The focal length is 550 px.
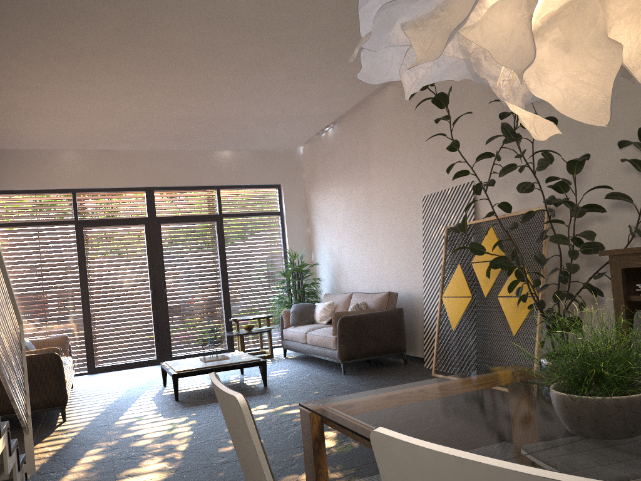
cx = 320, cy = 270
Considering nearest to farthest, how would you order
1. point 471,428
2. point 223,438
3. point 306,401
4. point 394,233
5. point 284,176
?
point 471,428 < point 223,438 < point 306,401 < point 394,233 < point 284,176

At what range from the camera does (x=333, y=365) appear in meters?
7.30

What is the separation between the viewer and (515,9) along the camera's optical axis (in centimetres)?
120

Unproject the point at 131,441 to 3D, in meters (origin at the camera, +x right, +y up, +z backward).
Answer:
(-1.51, -1.36, -4.44)

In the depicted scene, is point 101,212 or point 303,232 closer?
point 101,212

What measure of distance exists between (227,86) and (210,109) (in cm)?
85

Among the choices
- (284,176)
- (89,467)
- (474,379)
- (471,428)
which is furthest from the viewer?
(284,176)

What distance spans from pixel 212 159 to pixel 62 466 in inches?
253

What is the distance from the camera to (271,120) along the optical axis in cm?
776

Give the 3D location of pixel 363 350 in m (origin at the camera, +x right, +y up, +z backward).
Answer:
(0.51, -0.95, -6.61)

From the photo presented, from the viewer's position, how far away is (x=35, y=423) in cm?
546

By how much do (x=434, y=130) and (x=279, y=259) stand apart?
4.44m

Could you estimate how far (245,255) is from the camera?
32.0 ft

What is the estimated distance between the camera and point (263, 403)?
5407 mm

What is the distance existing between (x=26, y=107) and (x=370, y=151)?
4.30 meters

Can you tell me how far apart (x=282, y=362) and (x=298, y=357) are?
1.23ft

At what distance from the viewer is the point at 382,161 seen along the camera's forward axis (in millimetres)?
7431

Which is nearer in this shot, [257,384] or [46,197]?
[257,384]

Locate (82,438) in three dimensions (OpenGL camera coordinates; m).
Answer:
(-2.01, -1.41, -4.69)

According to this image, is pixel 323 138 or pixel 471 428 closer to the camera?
pixel 471 428

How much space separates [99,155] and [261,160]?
2.65 metres

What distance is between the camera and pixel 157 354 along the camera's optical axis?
904cm

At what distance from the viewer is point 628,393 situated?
128cm
